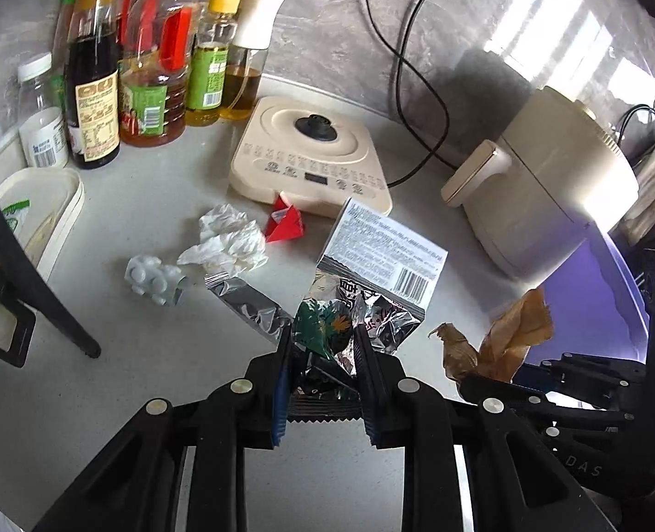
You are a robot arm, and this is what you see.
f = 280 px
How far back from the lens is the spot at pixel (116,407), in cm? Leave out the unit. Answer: 12.2
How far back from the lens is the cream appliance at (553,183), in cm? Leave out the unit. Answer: 24.7
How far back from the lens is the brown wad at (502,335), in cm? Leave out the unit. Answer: 12.4
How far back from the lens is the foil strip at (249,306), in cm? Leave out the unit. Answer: 16.9
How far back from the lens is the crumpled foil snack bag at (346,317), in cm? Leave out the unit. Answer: 12.4
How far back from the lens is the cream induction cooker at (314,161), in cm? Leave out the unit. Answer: 28.7
